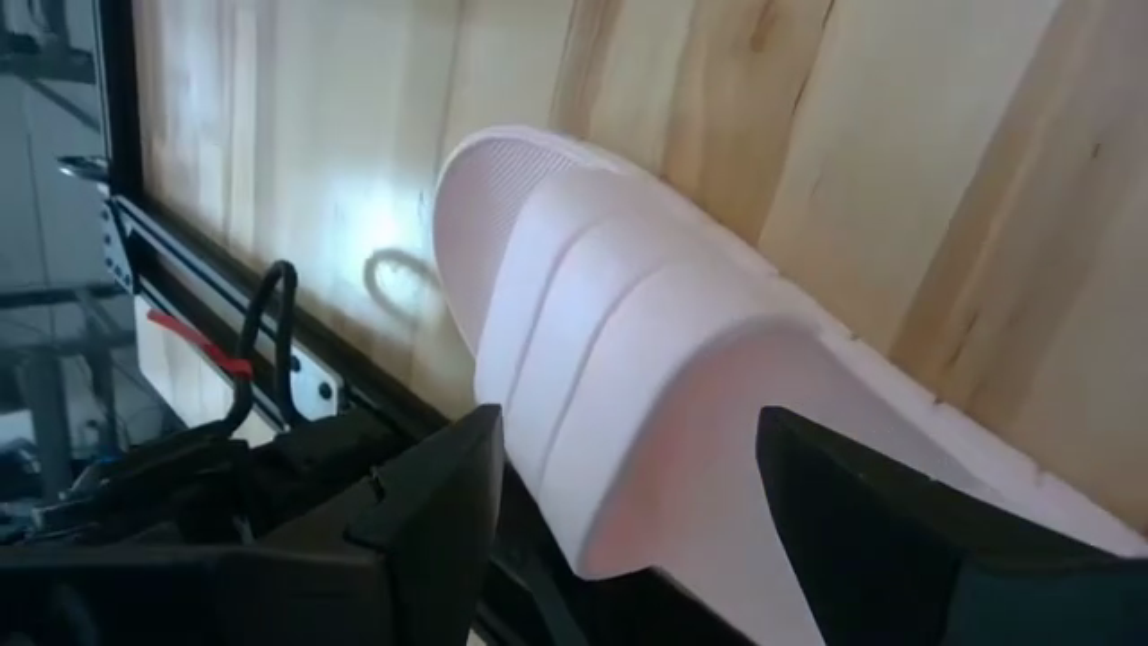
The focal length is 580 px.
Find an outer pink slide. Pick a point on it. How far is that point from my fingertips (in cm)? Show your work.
Where the fingertips would meet: pixel (633, 430), depth ≈ 11.0 cm
Outer pink slide: pixel (643, 332), depth ≈ 13.6 cm
Ahead = object depth - fingertip depth = 13.6 - 11.0 = 2.6 cm
Right of the fingertips ≈ 0.5 cm
Down from the fingertips ≈ -1.8 cm
Total distance = √(ahead² + right² + down²) = √(2.6² + 0.5² + (-1.8)²) = 3.2 cm
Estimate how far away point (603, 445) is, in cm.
15.1
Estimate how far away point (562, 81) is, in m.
0.205
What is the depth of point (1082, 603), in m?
0.046
